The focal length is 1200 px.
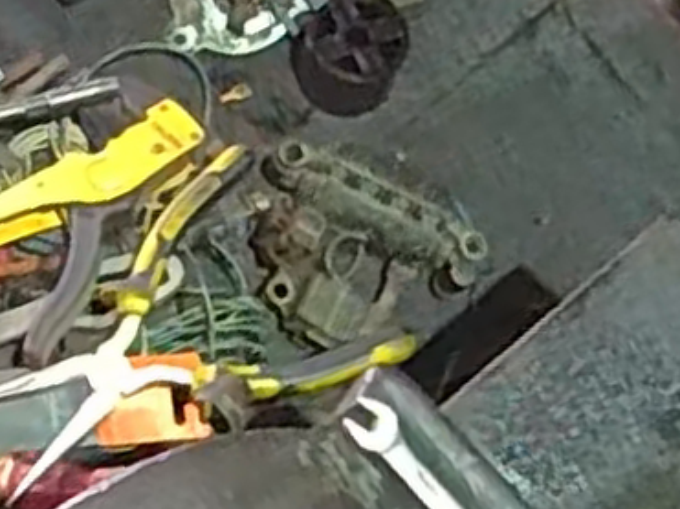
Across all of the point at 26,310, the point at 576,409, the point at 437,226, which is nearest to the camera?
the point at 576,409

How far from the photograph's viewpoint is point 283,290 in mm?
605

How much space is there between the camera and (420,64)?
0.689 metres

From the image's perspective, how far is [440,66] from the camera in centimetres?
69.3

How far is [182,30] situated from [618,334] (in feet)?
0.996

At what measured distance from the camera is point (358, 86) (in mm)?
664

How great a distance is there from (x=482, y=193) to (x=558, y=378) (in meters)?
0.217

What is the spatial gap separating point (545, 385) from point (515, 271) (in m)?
0.195

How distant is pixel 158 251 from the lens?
54.8 centimetres

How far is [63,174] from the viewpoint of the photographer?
0.579m

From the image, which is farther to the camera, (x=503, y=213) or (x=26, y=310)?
(x=503, y=213)

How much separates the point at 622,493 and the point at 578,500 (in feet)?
0.054

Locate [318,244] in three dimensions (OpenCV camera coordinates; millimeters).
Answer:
(-12, -5, 601)

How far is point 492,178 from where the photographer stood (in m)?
0.677

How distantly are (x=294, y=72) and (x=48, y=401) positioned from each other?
0.801ft

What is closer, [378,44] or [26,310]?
[26,310]

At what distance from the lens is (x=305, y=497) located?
1.153 feet

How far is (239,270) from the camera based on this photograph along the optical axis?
24.49 inches

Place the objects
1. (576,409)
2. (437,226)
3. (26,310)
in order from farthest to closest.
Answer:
1. (437,226)
2. (26,310)
3. (576,409)

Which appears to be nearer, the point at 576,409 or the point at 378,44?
the point at 576,409

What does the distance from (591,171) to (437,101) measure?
0.289 ft

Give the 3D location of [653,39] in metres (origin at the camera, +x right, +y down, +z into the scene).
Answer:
(0.168, -0.119, 0.724)

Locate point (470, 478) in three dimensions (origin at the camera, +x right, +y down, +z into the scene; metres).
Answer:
(0.040, 0.072, 0.406)
